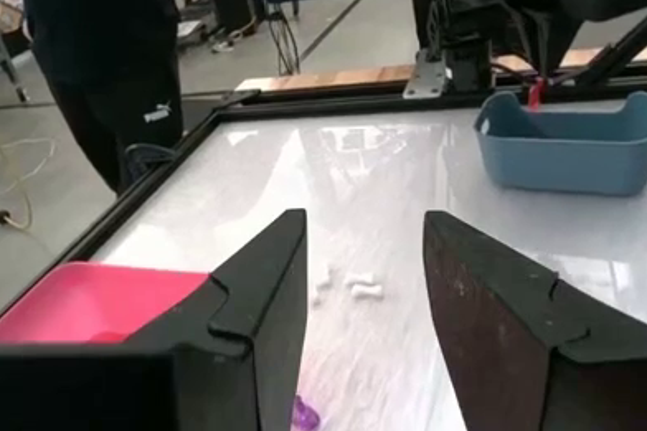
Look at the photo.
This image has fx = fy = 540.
Measured from the fingertips in the gripper frame, the pink plastic bin at (94, 301) lies 7.6in to the left, 8.5in down and 10.4in forward.
The approach-axis offset between the TCP and the grey-blue bin at (575, 152) is 12.7in.
Seen from the wrist camera, the grey-blue bin at (575, 152) is offset from the fingertips by 8.1in to the right.
